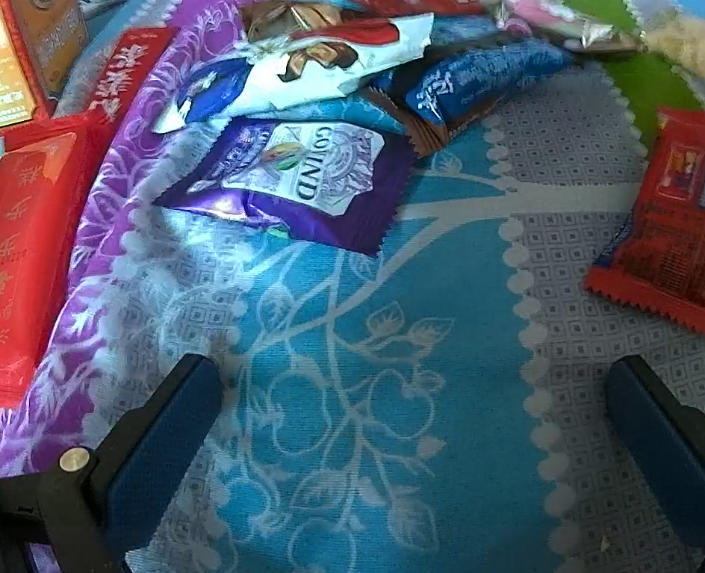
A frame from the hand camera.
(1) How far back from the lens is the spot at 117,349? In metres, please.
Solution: It's about 0.110 metres away.
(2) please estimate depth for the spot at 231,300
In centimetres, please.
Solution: It's 12.3 centimetres away.
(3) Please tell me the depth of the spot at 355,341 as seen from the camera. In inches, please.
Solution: It's about 4.5 inches away.
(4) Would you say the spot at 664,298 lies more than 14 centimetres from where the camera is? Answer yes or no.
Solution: No.
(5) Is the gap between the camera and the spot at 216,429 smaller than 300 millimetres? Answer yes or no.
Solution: Yes.
